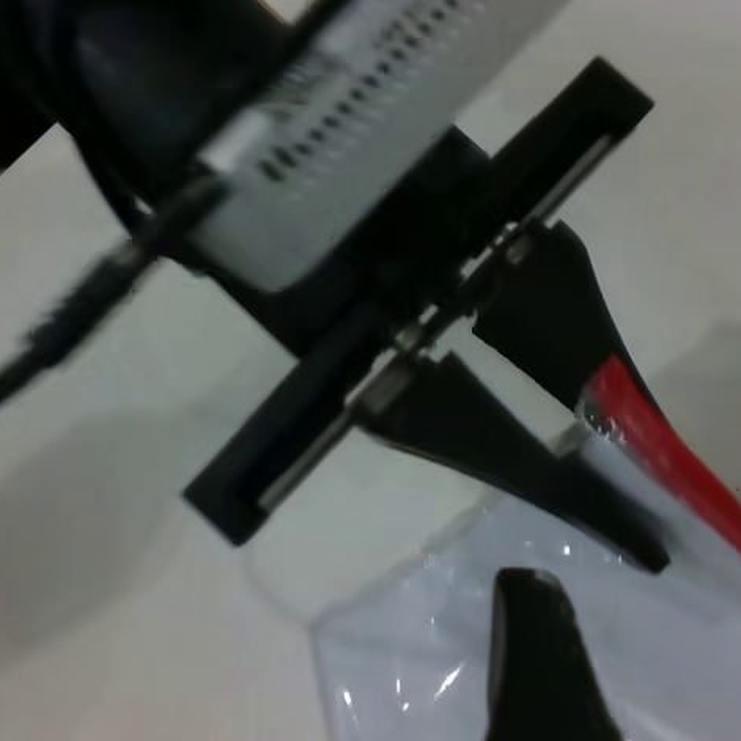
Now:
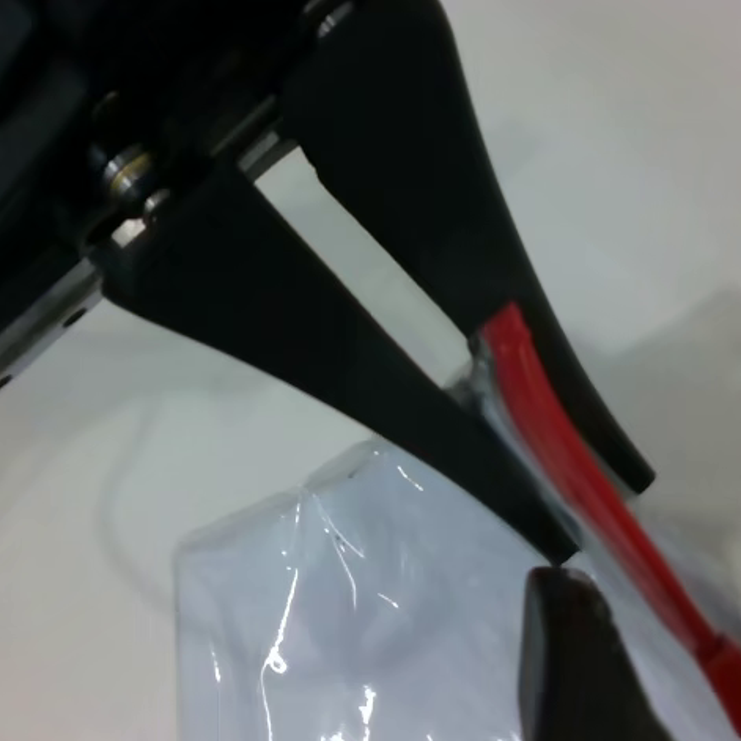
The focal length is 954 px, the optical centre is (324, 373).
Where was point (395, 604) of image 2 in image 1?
hidden
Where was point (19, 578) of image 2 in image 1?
[175, 643]
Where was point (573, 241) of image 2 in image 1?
[638, 330]
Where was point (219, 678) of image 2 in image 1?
[362, 725]
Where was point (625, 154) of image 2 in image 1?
[678, 251]
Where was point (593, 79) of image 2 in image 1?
[645, 184]
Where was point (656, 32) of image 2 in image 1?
[697, 140]
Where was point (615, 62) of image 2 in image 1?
[663, 168]
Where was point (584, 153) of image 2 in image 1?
[642, 251]
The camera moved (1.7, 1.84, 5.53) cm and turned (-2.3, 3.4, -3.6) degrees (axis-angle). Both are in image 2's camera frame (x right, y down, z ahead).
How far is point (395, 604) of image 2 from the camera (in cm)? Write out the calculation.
Match in image 1: hidden, so can't triangulate
Depth by eye: about 27.2 cm
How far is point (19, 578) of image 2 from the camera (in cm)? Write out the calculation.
Match in image 1: (175, 643)
Lens distortion: small
Corrected for the turn = (175, 643) rotated by (2.3, -3.4, 3.6) degrees = (103, 593)
Parallax in x = 103 - 19 = 84 px
Pixels from centre = 103 - 324 = -221 px
Depth = (focal length * move right - pixels from centre * move ahead) / parallax = (954 * 1.7 - (-221) * 5.53) / 84 = (1621.8 - (-1222.13)) / 84 = 2843.93 / 84 = 33.9 cm
